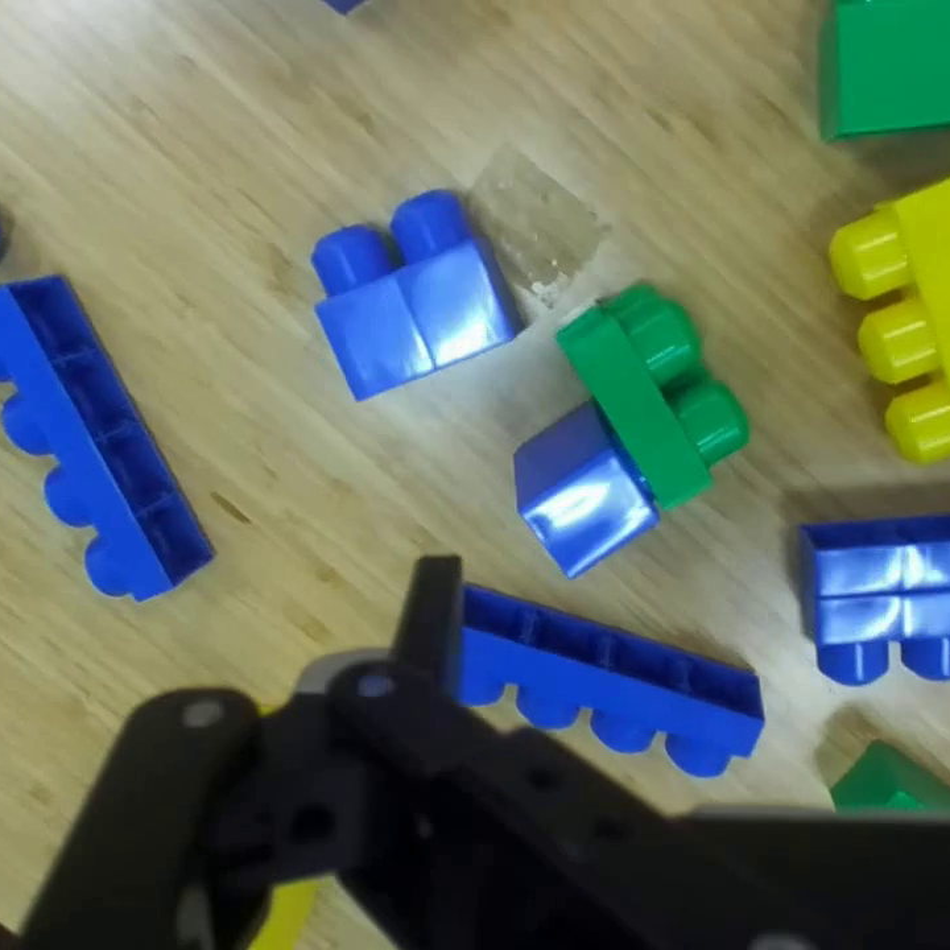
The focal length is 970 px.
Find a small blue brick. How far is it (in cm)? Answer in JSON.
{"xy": [577, 664], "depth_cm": 37.2}
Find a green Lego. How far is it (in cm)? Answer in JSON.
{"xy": [630, 341], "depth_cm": 30.3}
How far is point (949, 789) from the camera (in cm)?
39.7
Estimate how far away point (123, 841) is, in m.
0.087
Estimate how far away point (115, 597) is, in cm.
38.7
